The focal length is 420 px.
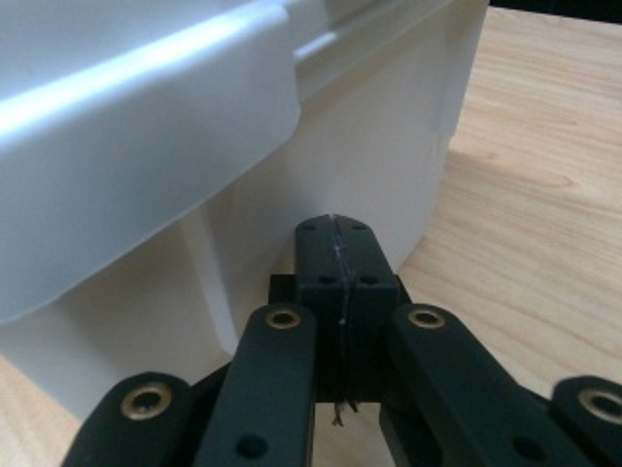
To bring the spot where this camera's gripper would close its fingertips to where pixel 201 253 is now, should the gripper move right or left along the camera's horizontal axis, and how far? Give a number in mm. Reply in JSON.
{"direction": "left", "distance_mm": 23}

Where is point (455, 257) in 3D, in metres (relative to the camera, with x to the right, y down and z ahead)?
(0.066, 0.011, 0.197)

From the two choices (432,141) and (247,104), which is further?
(432,141)

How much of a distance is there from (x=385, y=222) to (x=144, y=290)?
0.361 ft

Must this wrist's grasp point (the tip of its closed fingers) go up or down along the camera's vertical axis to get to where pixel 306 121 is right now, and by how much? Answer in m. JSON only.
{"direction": "up", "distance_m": 0.029}

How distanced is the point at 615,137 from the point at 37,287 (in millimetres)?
307

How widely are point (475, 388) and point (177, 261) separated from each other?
5.1cm

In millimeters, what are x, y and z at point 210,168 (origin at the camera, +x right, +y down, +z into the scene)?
(-15, -10, 62)

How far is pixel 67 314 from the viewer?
62 millimetres

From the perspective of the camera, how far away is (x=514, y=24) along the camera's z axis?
0.40 meters

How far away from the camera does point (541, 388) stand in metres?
0.15

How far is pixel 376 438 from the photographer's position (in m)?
0.14

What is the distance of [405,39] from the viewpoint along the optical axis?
0.11 meters

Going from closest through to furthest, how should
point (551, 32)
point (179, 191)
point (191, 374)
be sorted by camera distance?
1. point (179, 191)
2. point (191, 374)
3. point (551, 32)

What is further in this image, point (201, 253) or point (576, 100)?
point (576, 100)

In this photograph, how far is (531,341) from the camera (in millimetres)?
165

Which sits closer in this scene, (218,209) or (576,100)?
(218,209)

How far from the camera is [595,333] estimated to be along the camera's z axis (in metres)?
0.17

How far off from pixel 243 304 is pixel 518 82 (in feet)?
1.00

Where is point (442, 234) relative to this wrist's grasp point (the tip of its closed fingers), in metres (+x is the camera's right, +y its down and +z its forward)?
(0.060, -0.006, 0.095)

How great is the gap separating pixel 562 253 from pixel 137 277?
191mm

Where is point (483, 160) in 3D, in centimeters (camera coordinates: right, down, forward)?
(9.9, -4.2, 24.9)

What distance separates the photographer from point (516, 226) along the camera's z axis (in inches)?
8.26

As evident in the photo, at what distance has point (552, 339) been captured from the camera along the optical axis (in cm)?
16.6

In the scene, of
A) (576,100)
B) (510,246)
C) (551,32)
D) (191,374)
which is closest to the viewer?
(191,374)

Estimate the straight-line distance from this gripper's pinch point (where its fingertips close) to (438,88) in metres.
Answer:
0.09
